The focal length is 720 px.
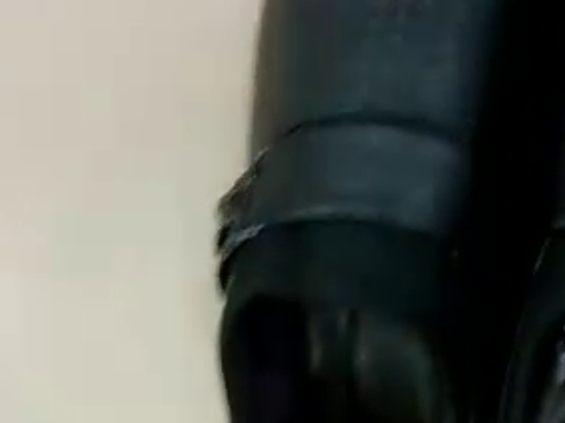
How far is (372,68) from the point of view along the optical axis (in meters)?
0.161

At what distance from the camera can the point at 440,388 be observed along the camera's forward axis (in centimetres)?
14.8

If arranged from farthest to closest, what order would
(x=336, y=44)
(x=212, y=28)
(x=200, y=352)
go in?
(x=200, y=352), (x=212, y=28), (x=336, y=44)

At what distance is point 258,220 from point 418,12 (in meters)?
0.059

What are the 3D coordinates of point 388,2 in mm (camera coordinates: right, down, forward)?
(23, -49, 164)

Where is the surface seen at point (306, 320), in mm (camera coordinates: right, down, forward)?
(5, 24, 159)

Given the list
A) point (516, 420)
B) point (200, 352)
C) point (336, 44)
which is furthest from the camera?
point (200, 352)

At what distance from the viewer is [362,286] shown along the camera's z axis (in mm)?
143

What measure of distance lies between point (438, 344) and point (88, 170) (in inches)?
7.16

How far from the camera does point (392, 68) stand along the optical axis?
15.8 centimetres

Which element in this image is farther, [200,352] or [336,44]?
[200,352]

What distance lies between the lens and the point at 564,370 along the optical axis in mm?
136

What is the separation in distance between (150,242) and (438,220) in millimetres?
158

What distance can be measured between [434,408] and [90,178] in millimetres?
181

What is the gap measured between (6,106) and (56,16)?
1.80 inches

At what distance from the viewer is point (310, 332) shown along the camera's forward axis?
160 mm

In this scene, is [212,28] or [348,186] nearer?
[348,186]

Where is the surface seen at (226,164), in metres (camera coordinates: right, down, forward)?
(-0.020, -0.017, 0.259)

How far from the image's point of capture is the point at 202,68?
25.5 cm

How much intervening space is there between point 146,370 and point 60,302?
49 millimetres

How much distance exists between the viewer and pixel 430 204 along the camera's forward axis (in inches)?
5.70

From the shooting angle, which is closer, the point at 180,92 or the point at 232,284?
the point at 232,284

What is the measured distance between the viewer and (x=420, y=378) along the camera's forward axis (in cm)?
14.8
